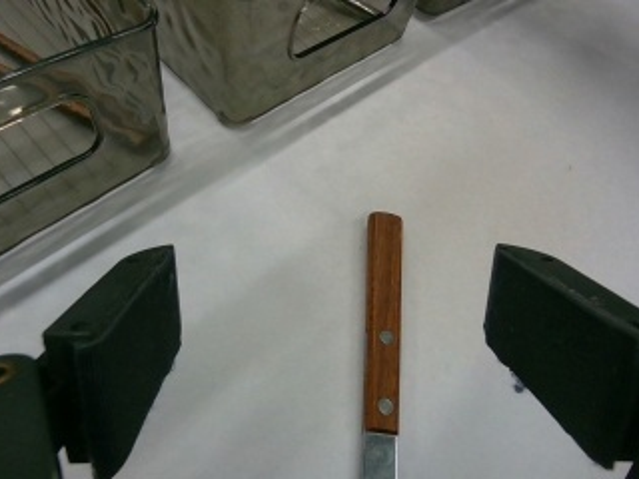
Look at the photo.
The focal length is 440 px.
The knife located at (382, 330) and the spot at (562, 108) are 215 mm apart.
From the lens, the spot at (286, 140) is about 234 mm away.
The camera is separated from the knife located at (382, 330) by 181 mm.
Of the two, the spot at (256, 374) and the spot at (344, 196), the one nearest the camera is the spot at (256, 374).
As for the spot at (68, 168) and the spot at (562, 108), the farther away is the spot at (562, 108).
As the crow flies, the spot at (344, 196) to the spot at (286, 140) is 45 mm.
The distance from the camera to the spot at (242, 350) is 176 mm.
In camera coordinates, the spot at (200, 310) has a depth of 180 mm.
